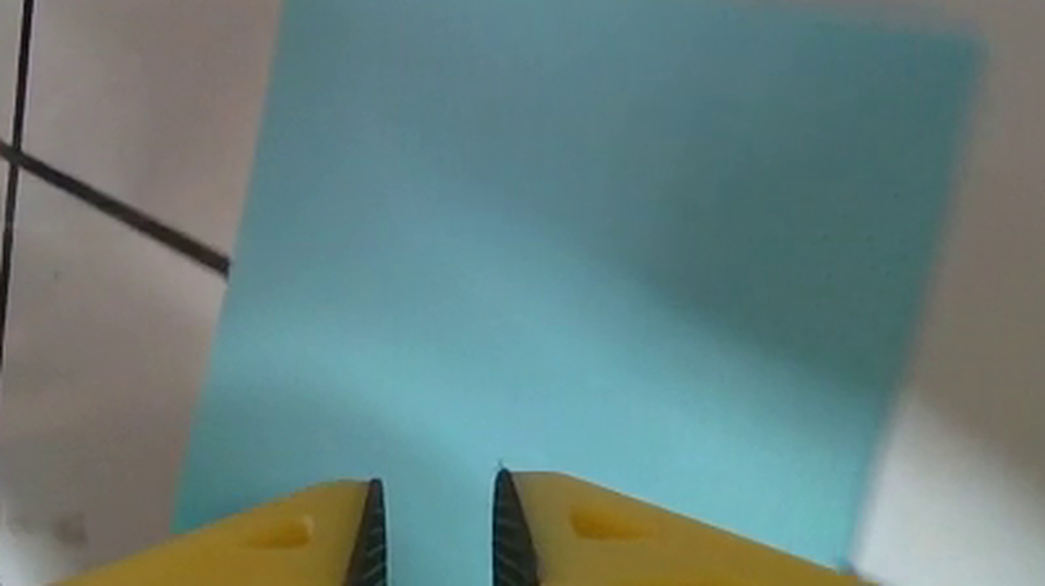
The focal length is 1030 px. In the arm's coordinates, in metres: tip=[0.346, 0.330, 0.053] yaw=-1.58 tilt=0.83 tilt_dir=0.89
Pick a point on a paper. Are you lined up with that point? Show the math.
Paper: at (595, 227)
Where the gripper would land if it went straight down: (655, 435)
Error right in the image ≈ -0.006 m
Error up in the image ≈ 0.025 m
Image right, in the arm's axes = (cos(yaw), sin(yaw)) = (cos(-1.58), sin(-1.58)) = (-0.009, -1.000)
Image up, in the arm's axes = (-sin(yaw), cos(yaw)) = (1.000, -0.009)
Move = error right × image right + error up × image up = -0.006 × (-0.009, -1.000) + 0.025 × (1.000, -0.009) = (0.025, 0.006) m
Goal = tip + move = (0.346, 0.330) + (0.025, 0.006) = (0.371, 0.336) m
Length of the move = √(0.025² + 0.006²) = 0.026 m
Lined up (within 0.02 m)? 0.026 ≥ 0.02, so no
